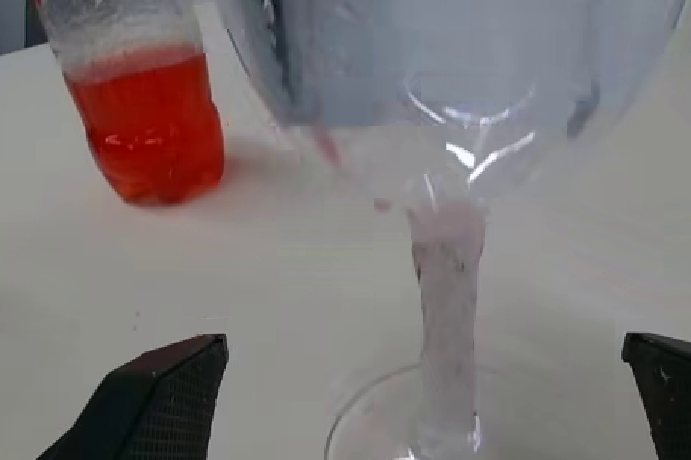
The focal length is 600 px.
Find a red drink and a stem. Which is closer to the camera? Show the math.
Red drink: at (152, 121), depth ≈ 28.6 cm
Stem: at (444, 303), depth ≈ 12.8 cm
Depths: 12.8 < 28.6
Closer to the camera: stem
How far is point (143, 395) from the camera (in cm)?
7.1
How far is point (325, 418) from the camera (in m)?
0.190
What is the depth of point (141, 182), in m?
0.298
